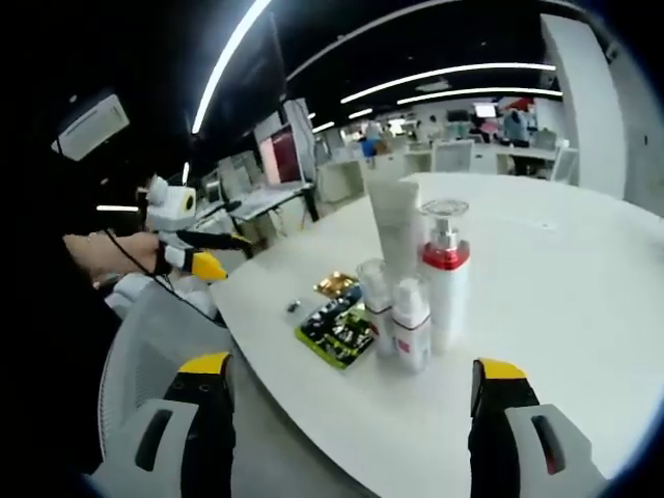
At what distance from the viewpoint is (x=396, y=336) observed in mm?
188

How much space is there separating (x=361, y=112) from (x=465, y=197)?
16.313 feet

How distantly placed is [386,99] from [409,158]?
3.04m

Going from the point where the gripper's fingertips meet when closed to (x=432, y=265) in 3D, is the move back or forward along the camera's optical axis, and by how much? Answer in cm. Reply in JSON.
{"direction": "forward", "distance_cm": 4.5}

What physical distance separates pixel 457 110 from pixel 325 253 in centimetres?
503.5

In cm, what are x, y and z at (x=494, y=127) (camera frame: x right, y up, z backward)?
(275.7, 239.7, -277.8)

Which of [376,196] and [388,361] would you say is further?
[388,361]

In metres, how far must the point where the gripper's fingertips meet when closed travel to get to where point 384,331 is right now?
0.09

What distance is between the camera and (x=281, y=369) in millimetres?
254

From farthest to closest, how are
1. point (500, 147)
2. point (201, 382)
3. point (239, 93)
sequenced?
point (500, 147) → point (239, 93) → point (201, 382)

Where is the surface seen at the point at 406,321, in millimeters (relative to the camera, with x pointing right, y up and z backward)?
(50, -52, -168)

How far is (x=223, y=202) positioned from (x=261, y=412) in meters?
1.36

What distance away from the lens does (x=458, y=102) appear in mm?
3393

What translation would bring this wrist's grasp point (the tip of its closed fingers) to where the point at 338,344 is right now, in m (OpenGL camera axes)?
(-0.019, -0.059, -0.143)

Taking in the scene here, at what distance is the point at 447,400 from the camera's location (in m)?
0.17

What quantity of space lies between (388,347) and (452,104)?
5290 mm

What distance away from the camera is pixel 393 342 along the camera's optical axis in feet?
0.71

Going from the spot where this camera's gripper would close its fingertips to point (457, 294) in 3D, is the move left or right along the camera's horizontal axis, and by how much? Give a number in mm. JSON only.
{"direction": "right", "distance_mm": 88}

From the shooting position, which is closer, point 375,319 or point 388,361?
point 375,319

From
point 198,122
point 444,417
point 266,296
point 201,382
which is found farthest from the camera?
point 198,122

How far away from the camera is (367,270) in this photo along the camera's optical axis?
0.639 feet

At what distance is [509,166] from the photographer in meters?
1.80

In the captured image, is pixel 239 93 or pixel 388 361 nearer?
pixel 388 361

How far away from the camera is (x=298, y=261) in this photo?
52.7cm

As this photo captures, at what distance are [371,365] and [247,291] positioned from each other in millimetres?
350

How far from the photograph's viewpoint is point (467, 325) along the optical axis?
0.24m

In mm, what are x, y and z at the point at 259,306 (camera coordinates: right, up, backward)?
(-166, -97, -400)
